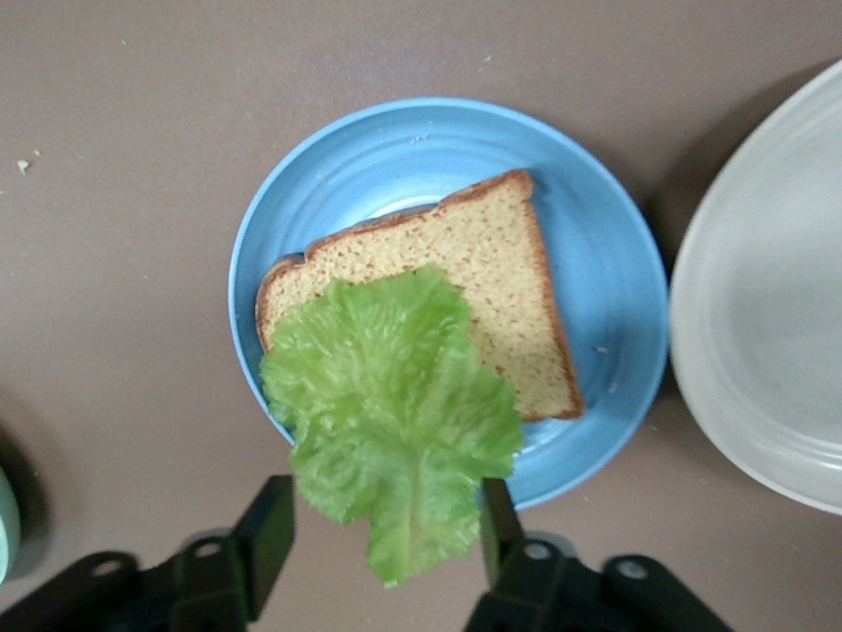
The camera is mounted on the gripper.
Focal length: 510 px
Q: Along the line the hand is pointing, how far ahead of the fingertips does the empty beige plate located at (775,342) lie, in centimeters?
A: 5.9 cm from the fingertips.
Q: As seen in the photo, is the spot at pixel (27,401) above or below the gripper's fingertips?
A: In the photo, the spot at pixel (27,401) is above the gripper's fingertips.
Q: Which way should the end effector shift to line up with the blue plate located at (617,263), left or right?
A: Right, I think.
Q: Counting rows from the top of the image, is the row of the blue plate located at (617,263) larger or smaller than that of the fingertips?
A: The row number is smaller for the blue plate located at (617,263).
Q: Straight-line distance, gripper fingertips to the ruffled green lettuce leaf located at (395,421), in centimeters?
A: About 7.0 cm from the ruffled green lettuce leaf located at (395,421).
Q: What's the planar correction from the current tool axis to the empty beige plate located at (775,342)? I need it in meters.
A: To line the gripper up with the empty beige plate located at (775,342) in its own frame, it should move 0.164 m to the right and 0.042 m up.
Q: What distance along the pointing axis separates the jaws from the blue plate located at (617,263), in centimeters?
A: Close to 6.1 cm.
